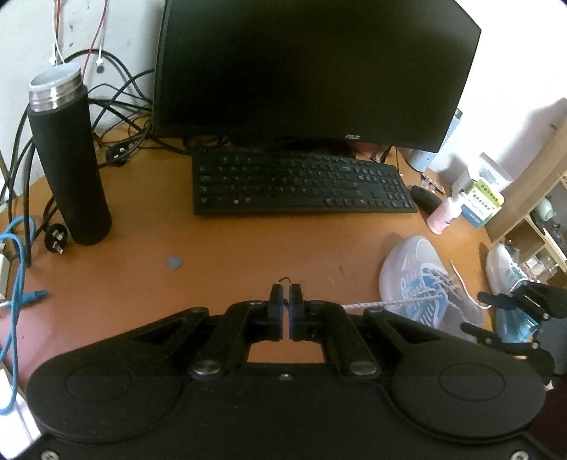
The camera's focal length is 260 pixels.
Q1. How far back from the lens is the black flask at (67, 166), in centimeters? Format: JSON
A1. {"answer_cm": 18.4}

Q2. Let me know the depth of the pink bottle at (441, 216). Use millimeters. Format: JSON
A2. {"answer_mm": 478}

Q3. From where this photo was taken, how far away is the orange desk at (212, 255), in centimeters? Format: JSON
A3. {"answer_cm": 32.8}

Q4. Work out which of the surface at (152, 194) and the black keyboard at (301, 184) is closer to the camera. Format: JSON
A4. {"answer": "surface at (152, 194)"}

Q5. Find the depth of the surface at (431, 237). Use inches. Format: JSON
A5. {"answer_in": 19.5}

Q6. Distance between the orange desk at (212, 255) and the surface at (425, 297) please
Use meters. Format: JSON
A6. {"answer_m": 0.274}

